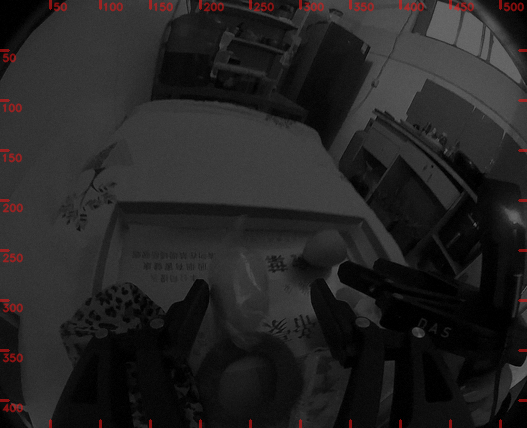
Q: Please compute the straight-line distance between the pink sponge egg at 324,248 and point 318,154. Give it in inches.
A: 13.9 inches
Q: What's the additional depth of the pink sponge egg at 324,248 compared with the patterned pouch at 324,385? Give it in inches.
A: 3.7 inches
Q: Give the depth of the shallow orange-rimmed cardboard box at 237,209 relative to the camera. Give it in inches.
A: 7.5 inches
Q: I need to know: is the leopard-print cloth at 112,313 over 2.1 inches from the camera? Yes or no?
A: yes
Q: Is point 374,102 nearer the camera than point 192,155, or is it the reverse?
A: point 192,155
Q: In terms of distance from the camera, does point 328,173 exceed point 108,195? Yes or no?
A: yes
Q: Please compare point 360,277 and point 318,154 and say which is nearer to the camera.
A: point 360,277
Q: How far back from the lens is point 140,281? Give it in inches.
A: 5.5 inches
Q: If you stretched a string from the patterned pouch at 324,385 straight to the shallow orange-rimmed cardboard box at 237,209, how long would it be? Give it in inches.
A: 6.5 inches
